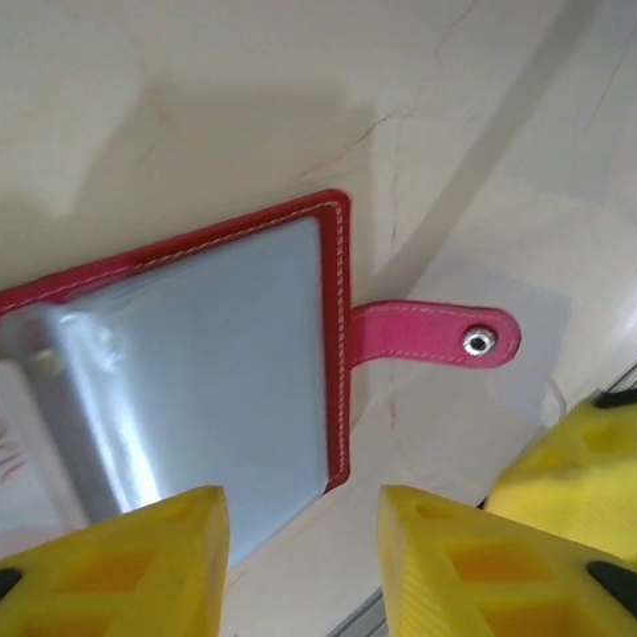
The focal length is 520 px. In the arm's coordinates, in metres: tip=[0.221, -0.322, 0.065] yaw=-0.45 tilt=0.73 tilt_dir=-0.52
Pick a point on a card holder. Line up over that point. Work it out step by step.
Card holder: at (189, 361)
Where the gripper would land: (191, 415)
Offset right in the picture ≈ 0.001 m
Offset up in the picture ≈ 0.014 m
Picture right, in the arm's axes = (cos(yaw), sin(yaw)) = (cos(-0.45), sin(-0.45)) = (0.900, -0.435)
Picture up, in the arm's axes = (-sin(yaw), cos(yaw)) = (0.435, 0.900)
Move = offset right × picture right + offset up × picture up = 0.001 × (0.900, -0.435) + 0.014 × (0.435, 0.900) = (0.007, 0.012) m
Target = tip + move = (0.221, -0.322) + (0.007, 0.012) = (0.228, -0.310) m
Distance to move = √(0.007² + 0.012²) = 0.014 m
Lined up already (within 0.02 m)? 0.014 < 0.02, so yes
